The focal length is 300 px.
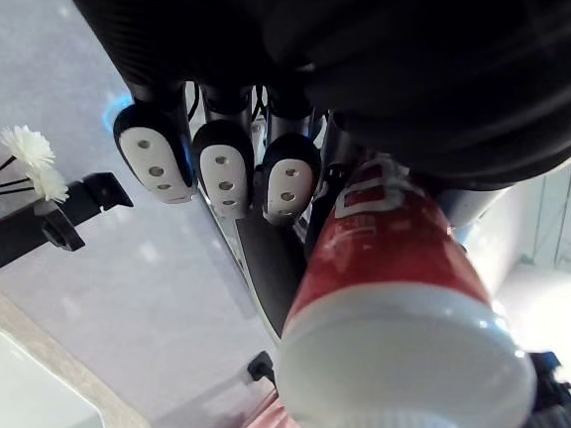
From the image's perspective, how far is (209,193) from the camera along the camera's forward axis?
0.370 ft

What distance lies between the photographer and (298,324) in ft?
0.189

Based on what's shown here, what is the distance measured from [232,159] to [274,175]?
1.5 cm

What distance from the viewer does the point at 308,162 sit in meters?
0.098

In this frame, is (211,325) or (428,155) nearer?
(428,155)

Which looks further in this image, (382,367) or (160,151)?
(160,151)

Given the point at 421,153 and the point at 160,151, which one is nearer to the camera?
the point at 421,153

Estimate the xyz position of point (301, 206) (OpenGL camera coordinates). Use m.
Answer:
(0.006, 0.003, -0.114)

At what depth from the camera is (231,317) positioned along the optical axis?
0.709 meters

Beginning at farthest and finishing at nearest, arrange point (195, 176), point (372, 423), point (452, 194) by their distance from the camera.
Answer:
1. point (195, 176)
2. point (452, 194)
3. point (372, 423)

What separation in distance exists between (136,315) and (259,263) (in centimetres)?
54.6

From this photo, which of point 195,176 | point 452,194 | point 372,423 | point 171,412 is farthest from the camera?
point 171,412

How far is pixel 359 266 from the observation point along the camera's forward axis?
0.060m

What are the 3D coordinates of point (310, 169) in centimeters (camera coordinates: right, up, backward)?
(0.8, 1.5, -10.0)

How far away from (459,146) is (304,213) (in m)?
0.077

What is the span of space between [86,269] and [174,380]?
305mm

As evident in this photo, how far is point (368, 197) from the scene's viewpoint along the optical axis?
0.281 ft

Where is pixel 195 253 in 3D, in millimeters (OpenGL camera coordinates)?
(-193, -84, -641)

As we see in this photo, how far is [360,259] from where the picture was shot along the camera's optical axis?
0.061 metres

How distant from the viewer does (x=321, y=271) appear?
0.215 ft

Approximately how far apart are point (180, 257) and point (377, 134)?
61.6cm

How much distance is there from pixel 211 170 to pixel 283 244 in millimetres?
52

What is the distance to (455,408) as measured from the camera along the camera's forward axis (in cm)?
4.5
